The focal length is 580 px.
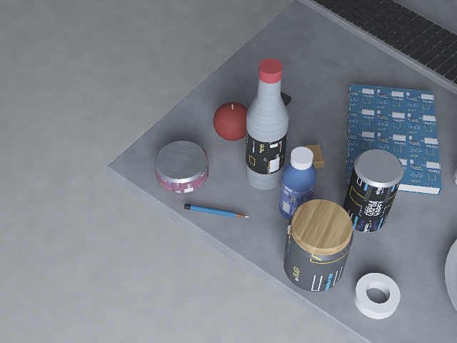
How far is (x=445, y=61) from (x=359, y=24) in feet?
0.584

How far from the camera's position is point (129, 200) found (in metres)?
1.746

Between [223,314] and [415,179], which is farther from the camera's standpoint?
[223,314]

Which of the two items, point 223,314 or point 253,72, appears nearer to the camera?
point 253,72

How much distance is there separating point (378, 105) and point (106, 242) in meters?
0.959

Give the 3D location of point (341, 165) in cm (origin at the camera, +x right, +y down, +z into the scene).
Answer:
(18.3, -1.0, 93.3)

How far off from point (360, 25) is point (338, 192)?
1.300 feet

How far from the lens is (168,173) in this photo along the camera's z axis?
2.899 ft

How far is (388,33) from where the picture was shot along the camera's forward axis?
1.105 meters

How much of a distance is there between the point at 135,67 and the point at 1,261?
851 mm

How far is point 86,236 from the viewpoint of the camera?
167.0 cm

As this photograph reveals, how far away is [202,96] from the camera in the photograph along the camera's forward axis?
103.3 centimetres

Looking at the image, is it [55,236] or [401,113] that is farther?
[55,236]

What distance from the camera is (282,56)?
3.592 feet

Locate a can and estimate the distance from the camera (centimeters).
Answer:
(373, 189), 76.7 centimeters

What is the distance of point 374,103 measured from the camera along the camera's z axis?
0.989m

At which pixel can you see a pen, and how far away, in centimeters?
(213,211), 87.3 centimeters

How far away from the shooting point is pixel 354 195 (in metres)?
0.803

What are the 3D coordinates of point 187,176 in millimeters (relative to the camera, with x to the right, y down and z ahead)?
(-63, 8, 879)
